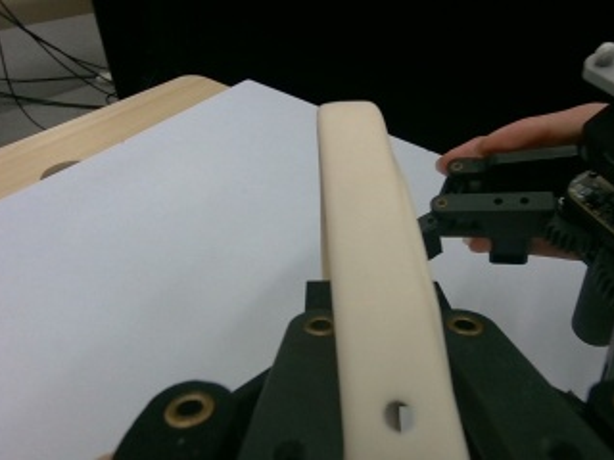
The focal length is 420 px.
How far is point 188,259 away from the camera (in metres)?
0.31

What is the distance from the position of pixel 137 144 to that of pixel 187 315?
0.21 m

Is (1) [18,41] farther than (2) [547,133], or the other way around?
(1) [18,41]

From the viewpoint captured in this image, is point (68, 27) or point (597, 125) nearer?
point (597, 125)

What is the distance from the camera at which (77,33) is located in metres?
2.15

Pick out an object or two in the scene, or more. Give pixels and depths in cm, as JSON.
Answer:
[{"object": "phone case", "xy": [367, 238], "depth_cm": 8.2}]

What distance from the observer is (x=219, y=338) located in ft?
0.88

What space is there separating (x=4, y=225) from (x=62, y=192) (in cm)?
4.8

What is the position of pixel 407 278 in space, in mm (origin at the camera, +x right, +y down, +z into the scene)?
(18, 9, 75)

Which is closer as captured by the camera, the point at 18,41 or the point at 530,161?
the point at 530,161

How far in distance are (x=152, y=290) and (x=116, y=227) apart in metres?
0.07

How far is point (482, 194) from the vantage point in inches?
6.92

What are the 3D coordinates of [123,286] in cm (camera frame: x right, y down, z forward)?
(-12.3, 3.8, 28.9)

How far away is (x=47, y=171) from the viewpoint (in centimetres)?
39.8

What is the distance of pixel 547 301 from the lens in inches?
12.33

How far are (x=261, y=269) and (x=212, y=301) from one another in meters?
0.04

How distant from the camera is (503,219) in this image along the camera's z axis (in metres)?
0.17

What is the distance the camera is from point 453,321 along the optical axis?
7.8cm
